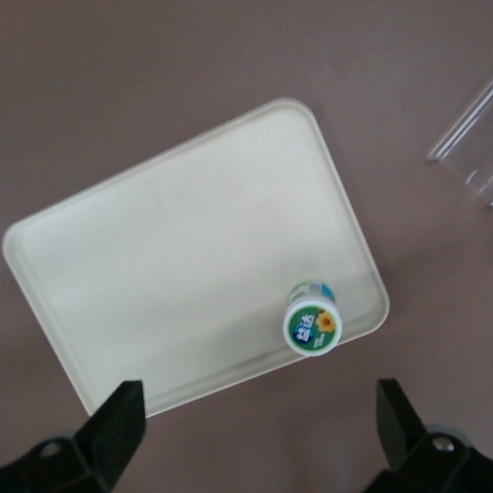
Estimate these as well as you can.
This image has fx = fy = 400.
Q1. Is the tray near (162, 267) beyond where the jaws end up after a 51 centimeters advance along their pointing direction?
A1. No

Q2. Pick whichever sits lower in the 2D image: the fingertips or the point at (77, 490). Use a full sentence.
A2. The point at (77, 490) is lower in the 2D image.

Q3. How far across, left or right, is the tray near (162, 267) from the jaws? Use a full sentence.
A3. The off-center distance of the tray near (162, 267) from the gripper centerline is 5.3 inches left.

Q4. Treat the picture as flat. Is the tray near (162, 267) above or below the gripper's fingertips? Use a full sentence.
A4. The tray near (162, 267) appears above the gripper's fingertips in the picture.

